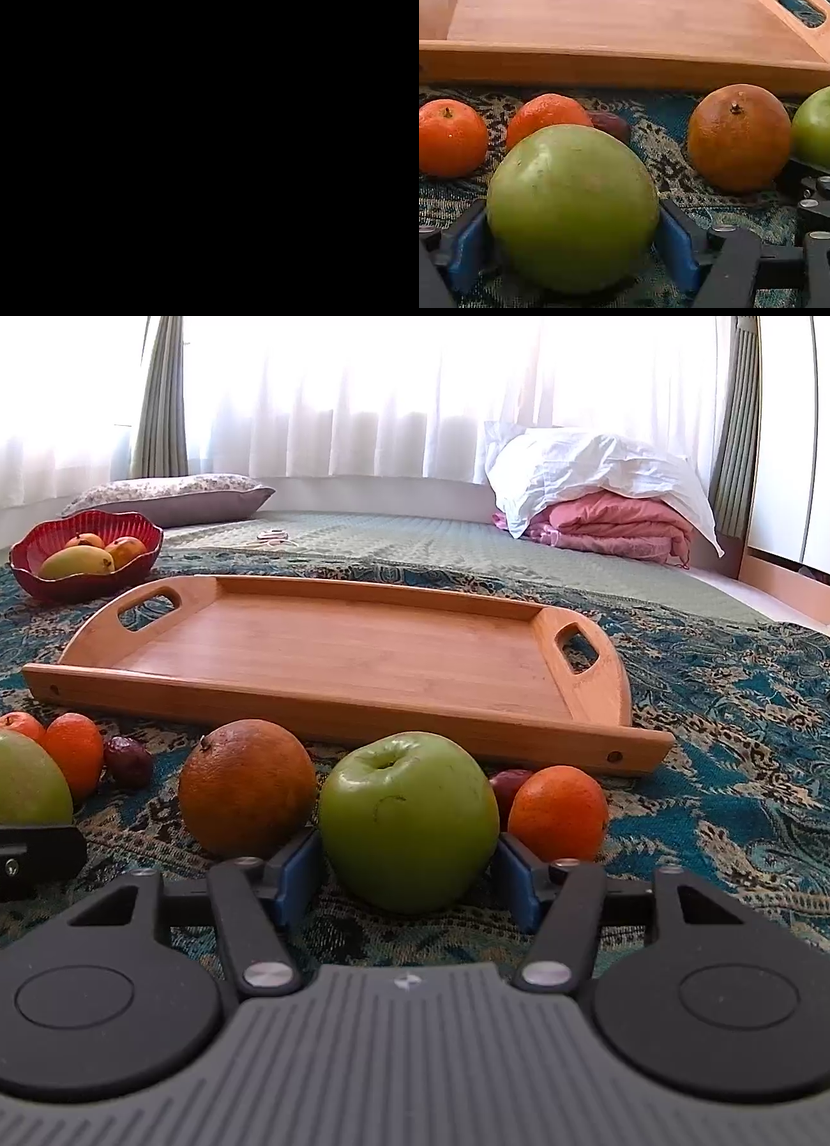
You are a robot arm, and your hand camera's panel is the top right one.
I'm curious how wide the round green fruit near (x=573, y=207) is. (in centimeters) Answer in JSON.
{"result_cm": 5.4}

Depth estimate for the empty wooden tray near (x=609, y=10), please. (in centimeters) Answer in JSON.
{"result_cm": 34.8}

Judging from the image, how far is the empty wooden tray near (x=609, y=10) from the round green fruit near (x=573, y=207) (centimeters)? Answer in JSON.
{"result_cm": 25.0}

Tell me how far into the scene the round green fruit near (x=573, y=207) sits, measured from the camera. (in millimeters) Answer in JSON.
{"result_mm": 120}

